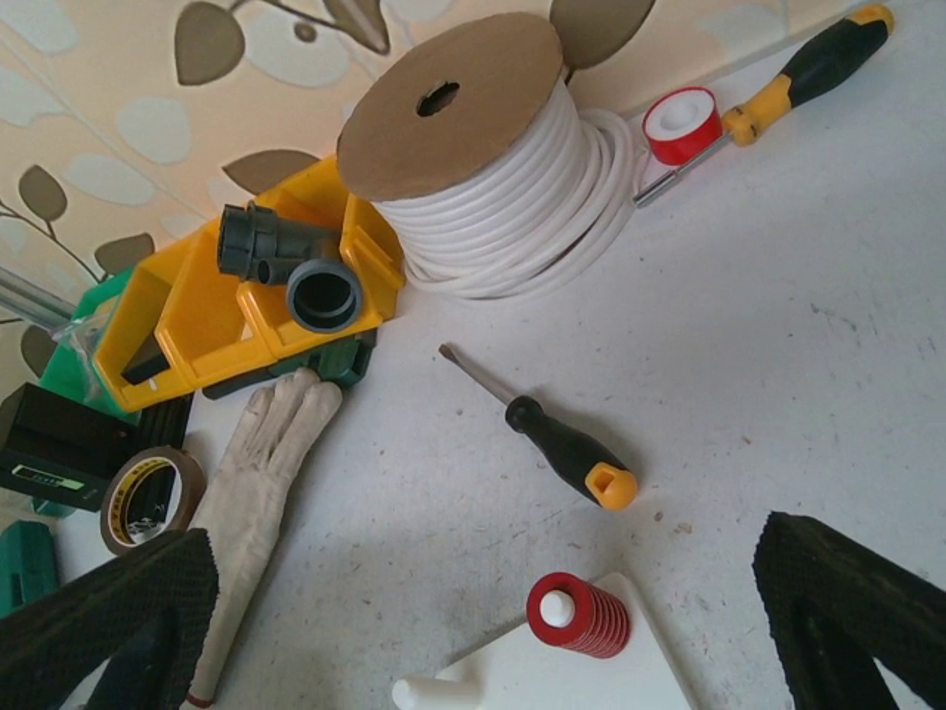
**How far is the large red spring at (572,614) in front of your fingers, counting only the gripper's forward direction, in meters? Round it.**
0.09 meters.

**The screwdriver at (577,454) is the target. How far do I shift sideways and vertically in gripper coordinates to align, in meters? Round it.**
Right 0.05 meters, down 0.12 meters.

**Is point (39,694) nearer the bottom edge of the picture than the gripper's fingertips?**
Yes.

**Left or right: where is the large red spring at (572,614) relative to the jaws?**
Right.

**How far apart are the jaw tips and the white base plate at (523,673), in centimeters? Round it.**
24 centimeters.

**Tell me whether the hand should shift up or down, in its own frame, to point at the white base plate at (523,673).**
Down.

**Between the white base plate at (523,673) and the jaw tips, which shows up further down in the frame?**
The white base plate at (523,673).

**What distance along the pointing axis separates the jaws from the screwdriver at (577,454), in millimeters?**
186 millimeters.

